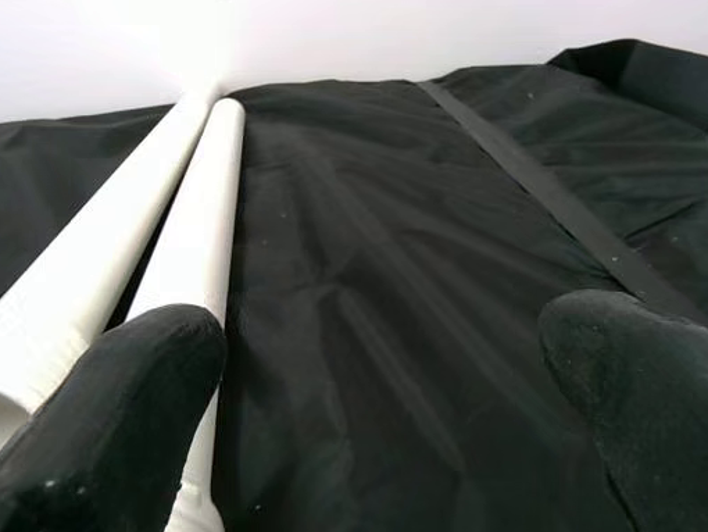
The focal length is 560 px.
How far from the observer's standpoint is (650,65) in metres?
0.399

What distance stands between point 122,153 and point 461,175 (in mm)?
242

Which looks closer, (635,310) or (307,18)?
(635,310)

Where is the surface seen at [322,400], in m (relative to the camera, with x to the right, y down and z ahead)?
(-0.012, 0.050, 0.208)

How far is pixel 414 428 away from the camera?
194mm

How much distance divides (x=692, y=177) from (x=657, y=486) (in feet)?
0.933

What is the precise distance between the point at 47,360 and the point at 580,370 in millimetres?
159

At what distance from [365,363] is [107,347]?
154 millimetres

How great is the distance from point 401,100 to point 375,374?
0.286 meters

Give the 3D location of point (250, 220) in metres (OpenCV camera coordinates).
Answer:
(-0.061, -0.027, 0.326)

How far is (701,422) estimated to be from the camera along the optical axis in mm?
65

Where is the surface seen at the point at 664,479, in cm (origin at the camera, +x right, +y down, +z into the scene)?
(3.9, 2.7, 7.1)

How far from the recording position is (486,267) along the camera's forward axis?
263 millimetres

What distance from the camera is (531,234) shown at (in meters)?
0.284

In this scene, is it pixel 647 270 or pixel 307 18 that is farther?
pixel 307 18

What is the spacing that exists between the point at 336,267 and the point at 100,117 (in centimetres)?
28.2

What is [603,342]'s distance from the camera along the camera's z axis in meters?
0.083

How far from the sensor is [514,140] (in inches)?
15.09

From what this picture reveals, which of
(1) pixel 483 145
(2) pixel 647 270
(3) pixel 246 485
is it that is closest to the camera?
(3) pixel 246 485

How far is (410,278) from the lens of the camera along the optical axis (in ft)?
0.848

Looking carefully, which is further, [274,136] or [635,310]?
[274,136]

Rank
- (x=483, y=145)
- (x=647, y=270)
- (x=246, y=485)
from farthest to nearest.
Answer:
(x=483, y=145) > (x=647, y=270) > (x=246, y=485)

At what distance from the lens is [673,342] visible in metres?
0.073
